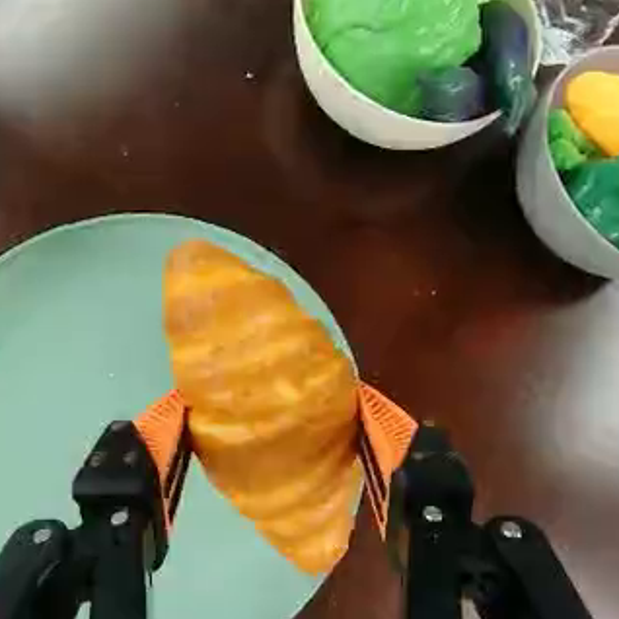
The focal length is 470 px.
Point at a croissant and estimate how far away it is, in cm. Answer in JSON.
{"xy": [265, 384], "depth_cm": 15.8}
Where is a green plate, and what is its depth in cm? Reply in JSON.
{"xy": [45, 351], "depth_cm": 27.3}
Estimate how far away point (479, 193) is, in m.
0.355
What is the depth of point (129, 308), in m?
0.291
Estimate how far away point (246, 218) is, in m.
0.319
